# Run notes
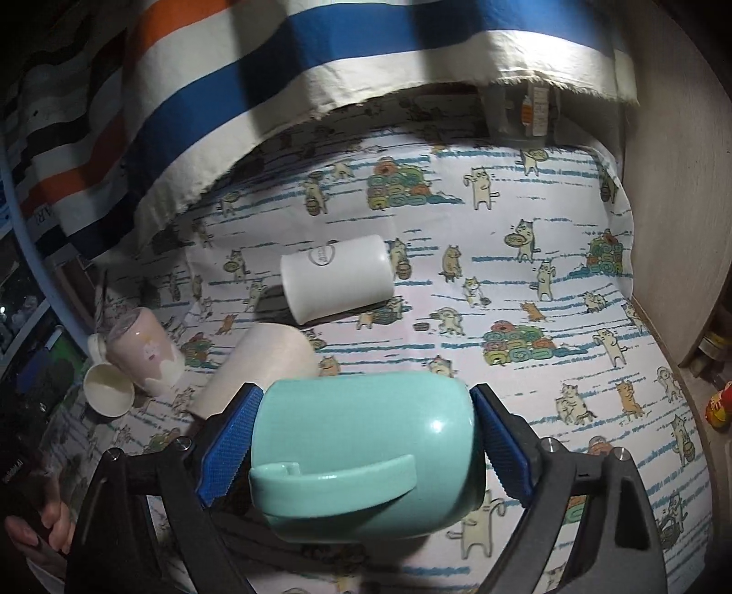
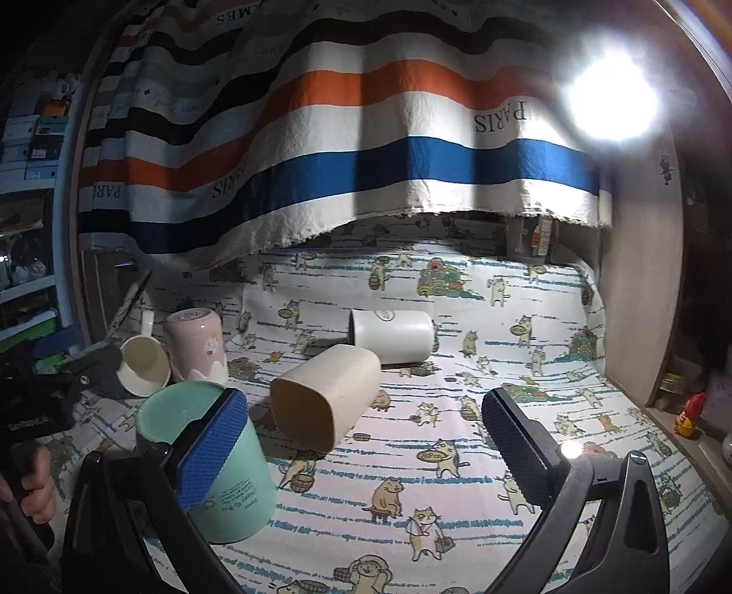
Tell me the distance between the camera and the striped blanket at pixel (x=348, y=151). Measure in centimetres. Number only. 37.1
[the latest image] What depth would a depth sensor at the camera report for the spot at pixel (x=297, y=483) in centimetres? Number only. 18.8
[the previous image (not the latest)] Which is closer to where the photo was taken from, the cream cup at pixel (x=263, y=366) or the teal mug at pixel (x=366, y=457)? teal mug
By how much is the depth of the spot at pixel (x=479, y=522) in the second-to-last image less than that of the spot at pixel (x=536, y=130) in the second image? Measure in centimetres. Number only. 15.8
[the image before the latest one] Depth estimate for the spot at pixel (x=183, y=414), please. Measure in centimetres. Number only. 24.7
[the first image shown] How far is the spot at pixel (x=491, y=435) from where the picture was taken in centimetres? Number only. 8.4
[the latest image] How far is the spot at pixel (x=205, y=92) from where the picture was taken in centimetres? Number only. 42.1
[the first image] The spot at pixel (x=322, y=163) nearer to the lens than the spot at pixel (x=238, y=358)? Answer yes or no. No
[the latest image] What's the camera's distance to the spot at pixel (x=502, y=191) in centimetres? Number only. 38.6
